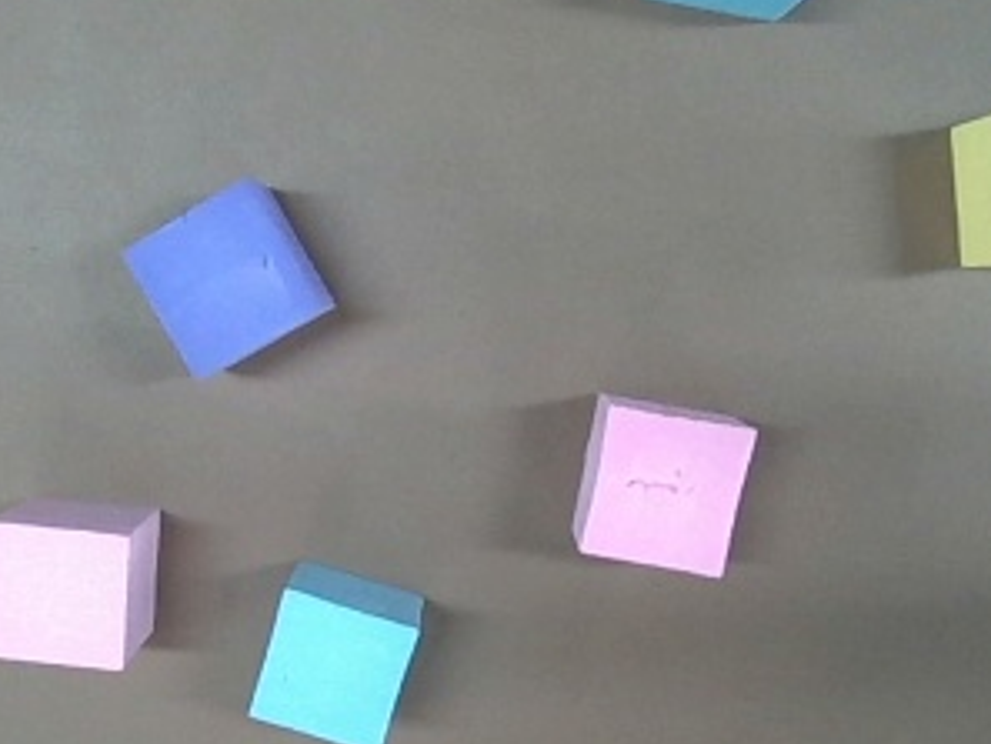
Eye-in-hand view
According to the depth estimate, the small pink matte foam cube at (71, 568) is 54.5 cm from the camera.
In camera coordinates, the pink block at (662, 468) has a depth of 52.9 cm.
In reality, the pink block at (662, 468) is 6.3 cm wide.
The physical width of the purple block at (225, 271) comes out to 6.2 cm.
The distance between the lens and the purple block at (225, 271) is 52.0 cm.
